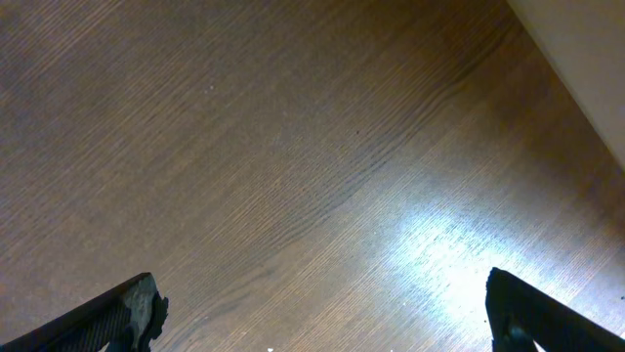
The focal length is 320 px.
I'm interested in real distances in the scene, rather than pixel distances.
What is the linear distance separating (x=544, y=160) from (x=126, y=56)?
0.453m

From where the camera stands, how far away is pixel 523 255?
36.5cm

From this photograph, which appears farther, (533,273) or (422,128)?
(533,273)

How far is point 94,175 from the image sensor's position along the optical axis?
0.291 m

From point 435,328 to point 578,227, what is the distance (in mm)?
211

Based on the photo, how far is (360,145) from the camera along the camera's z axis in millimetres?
326

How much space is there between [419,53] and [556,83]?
168mm

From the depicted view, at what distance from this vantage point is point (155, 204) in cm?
30.1

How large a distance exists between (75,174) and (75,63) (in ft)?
0.329

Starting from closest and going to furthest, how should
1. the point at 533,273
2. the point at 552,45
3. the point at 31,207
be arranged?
1. the point at 31,207
2. the point at 552,45
3. the point at 533,273

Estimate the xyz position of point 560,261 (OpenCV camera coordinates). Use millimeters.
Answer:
(298, 103, 374)

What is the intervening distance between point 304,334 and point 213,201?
16.9 centimetres

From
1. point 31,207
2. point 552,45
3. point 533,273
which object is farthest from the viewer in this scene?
point 533,273

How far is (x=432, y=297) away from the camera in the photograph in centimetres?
35.2

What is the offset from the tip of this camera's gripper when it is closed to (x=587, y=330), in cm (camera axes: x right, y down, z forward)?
(5.4, -0.5, -3.4)

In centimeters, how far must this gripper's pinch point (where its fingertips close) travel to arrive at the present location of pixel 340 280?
25.3

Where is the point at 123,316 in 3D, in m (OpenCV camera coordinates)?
(-0.046, 0.035, 0.077)

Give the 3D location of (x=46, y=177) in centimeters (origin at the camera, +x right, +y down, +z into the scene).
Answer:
(-23.9, 0.2, 28.5)

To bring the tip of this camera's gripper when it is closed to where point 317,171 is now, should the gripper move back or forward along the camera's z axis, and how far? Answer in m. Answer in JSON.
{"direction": "forward", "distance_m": 0.227}

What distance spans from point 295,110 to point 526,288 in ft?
0.863

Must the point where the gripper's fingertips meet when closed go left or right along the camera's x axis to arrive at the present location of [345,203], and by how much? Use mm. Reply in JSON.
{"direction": "right", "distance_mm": 37}

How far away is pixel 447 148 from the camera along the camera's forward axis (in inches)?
13.43

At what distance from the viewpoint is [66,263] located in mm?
292

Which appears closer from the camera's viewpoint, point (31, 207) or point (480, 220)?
point (31, 207)

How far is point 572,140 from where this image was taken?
1.194ft

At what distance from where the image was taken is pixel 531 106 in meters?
0.353
